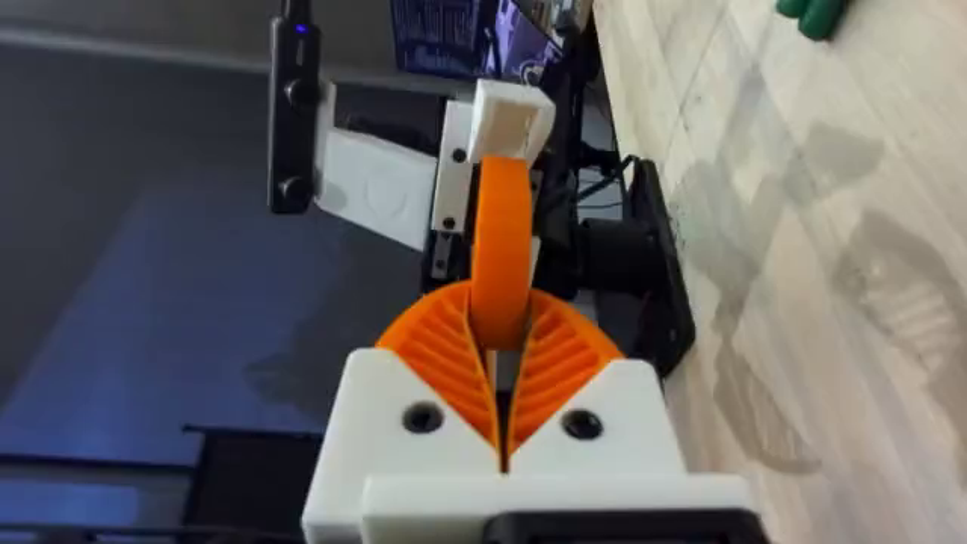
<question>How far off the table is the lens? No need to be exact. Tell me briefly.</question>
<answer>It's 0.18 m up.</answer>
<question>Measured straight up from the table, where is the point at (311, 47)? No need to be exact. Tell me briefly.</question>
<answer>Its height is 0.29 m.</answer>
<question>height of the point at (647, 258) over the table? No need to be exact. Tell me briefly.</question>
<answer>Its height is 0.02 m.</answer>
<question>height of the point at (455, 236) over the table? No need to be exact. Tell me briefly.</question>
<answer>Its height is 0.18 m.</answer>
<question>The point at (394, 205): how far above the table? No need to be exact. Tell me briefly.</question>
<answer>Its height is 0.22 m.</answer>
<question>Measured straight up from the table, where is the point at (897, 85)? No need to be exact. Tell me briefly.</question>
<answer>It's 0.00 m up.</answer>
